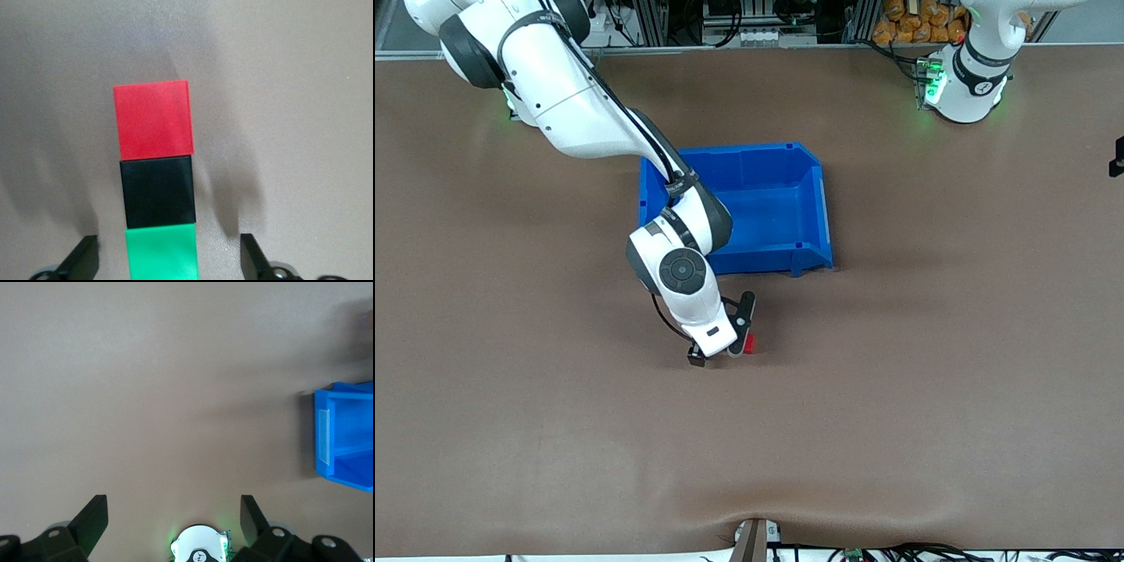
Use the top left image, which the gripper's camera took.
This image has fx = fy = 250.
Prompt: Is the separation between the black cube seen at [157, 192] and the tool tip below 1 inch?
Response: No.

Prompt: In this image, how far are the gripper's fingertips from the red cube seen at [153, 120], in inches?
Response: ~3.6 inches.

